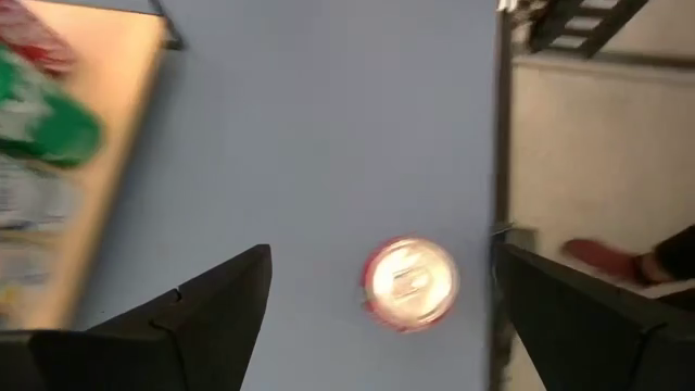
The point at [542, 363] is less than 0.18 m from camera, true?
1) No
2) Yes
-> 2
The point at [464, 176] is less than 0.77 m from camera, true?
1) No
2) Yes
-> 2
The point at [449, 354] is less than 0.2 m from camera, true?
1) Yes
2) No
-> 2
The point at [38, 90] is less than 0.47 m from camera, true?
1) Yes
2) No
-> 1
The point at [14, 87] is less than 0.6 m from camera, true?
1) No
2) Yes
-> 2
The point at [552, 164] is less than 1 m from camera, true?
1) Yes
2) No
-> 2
